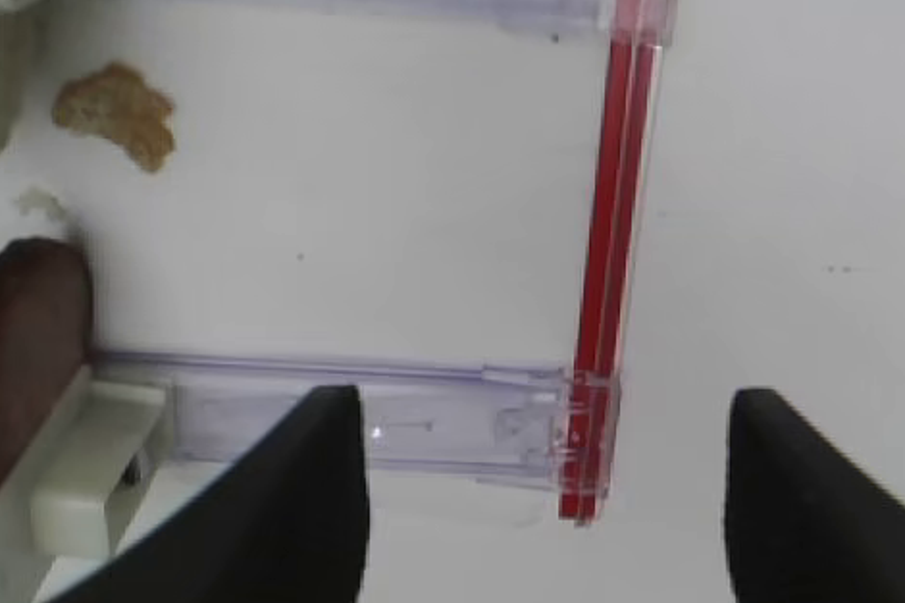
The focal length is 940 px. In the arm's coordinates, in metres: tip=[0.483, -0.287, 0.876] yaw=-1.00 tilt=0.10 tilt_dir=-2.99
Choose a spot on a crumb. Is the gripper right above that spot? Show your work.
Crumb: pixel (108, 104)
Where the gripper would land: (564, 130)
Gap right in the image: about -0.102 m
Gap up in the image: about 0.006 m
Image right, in the arm's axes = (cos(yaw), sin(yaw)) = (cos(-1.00), sin(-1.00)) = (0.540, -0.841)
Image up, in the arm's axes = (-sin(yaw), cos(yaw)) = (0.841, 0.540)
Move = gap right * image right + gap up * image up = -0.102 * (0.540, -0.841) + 0.006 * (0.841, 0.540) = (-0.050, 0.089) m
Goal = tip + move = (0.483, -0.287) + (-0.050, 0.089) = (0.433, -0.198) m
Distance to move = sqrt((-0.050)^2 + 0.089^2) = 0.102 m
Lined up (within 0.02 m)? 0.102 >= 0.02, so no
